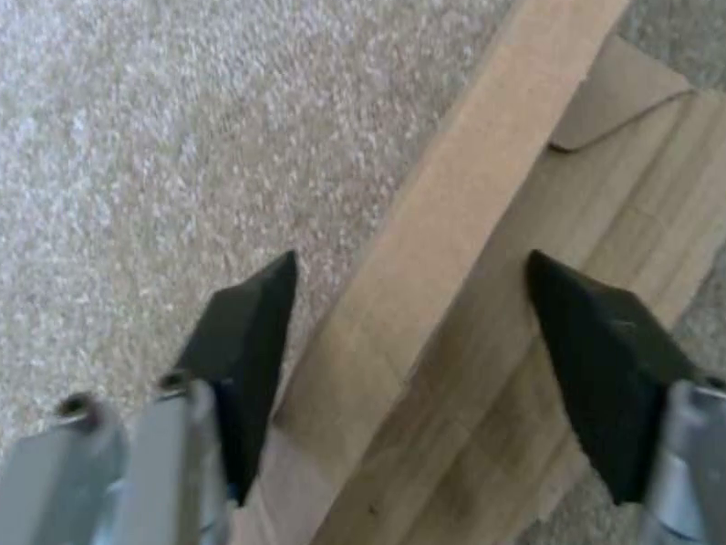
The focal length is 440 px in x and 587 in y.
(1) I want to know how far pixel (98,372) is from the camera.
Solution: Pixel (98,372) sits 18.0 centimeters from the camera.
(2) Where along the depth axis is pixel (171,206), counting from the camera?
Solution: Seen from the camera, pixel (171,206) lies at a depth of 18.2 centimeters.
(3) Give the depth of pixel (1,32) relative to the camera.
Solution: Pixel (1,32) lies at roughly 24.2 centimeters from the camera.
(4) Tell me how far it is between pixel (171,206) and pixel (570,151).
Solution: The direct distance between pixel (171,206) and pixel (570,151) works out to 15.2 centimeters.
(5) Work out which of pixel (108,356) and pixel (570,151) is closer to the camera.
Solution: Out of pixel (108,356) and pixel (570,151), closest to the camera is pixel (570,151).
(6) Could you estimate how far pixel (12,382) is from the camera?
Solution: From the lens, pixel (12,382) is about 19.5 centimeters away.
